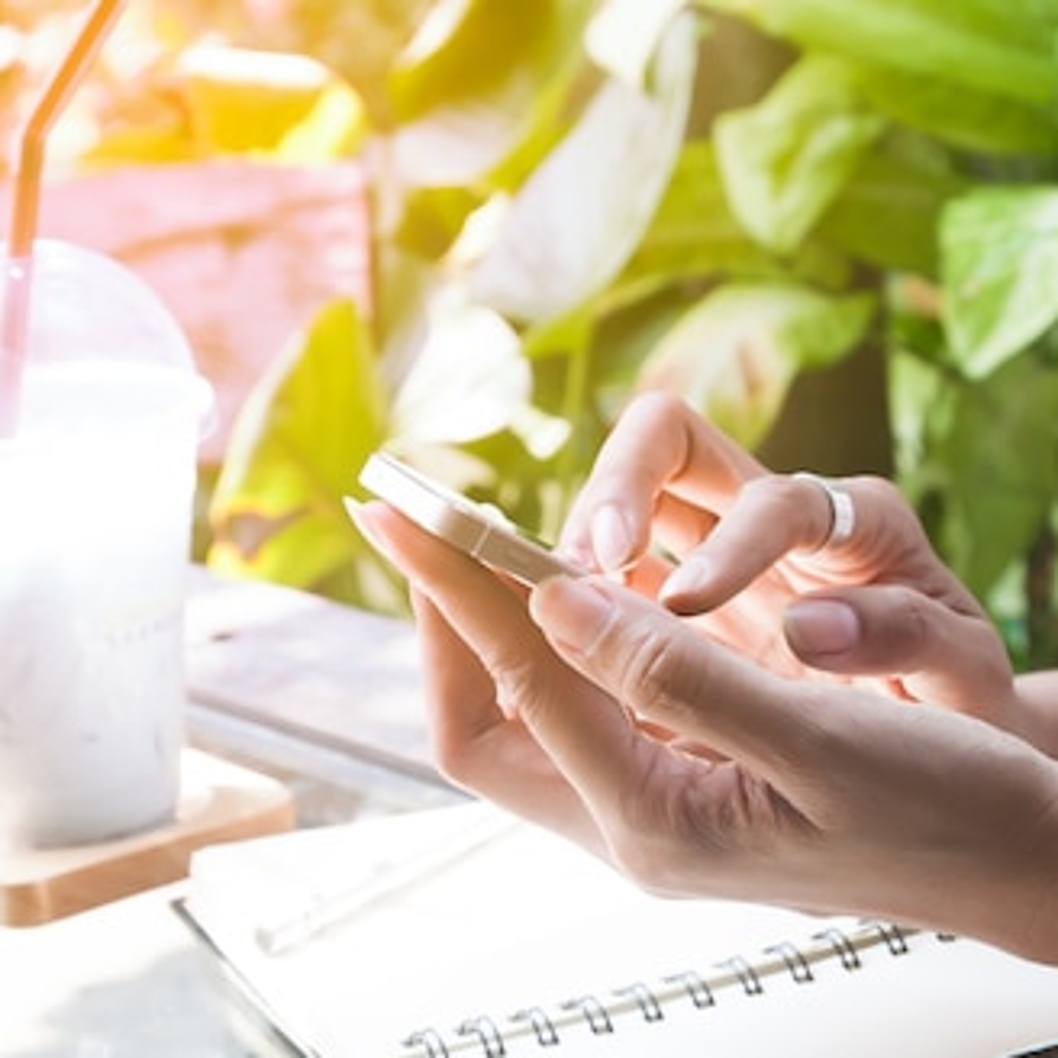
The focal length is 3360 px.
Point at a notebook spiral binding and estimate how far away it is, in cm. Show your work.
Location: (666, 995)
Edge pixels: (414, 1053), (949, 937)
Apparent span = sqrt((949 - 414)**2 + (1053 - 937)**2) = 547 px
Real span ~ 12.4 cm
Depth = focal length * real span / apparent span = 3360 * 12.4 / 547 = 76.2 cm
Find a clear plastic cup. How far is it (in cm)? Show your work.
Location: (33, 537)
Edge pixels: (1, 246), (66, 840)
Apparent span = sqrt((66 - 1)**2 + (840 - 246)**2) = 598 px
Real span ~ 15.5 cm
Depth = focal length * real span / apparent span = 3360 * 15.5 / 598 = 87.1 cm
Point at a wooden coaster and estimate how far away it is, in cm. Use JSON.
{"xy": [62, 872], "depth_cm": 86.7}
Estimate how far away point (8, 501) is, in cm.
84.0
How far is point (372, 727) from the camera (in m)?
1.006
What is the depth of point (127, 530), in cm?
86.5
